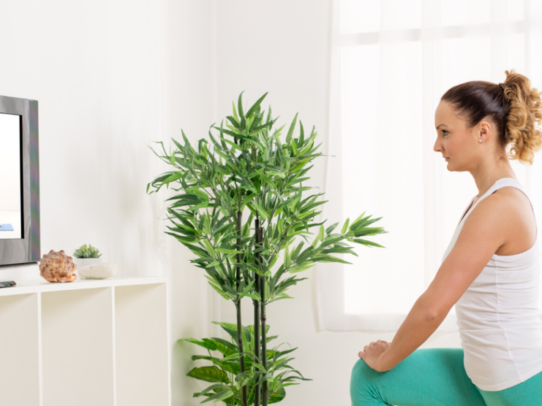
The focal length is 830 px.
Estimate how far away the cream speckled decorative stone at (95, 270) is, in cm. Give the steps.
Opposite edges: (78, 274), (117, 268)
Actual size ≈ 12.0 cm
Size in the image = √((117 - 78)² + (274 - 268)²) = 39 px
Distance from the camera = focal length · actual size / size in the image = 830 · 12.0 / 39 = 255.4 cm
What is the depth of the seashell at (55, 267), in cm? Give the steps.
Opposite edges: (38, 266), (76, 266)
Actual size ≈ 10.8 cm
Size in the image = 76 - 38 = 38 px
Distance from the camera = focal length · actual size / size in the image = 830 · 10.8 / 38 = 235.9 cm
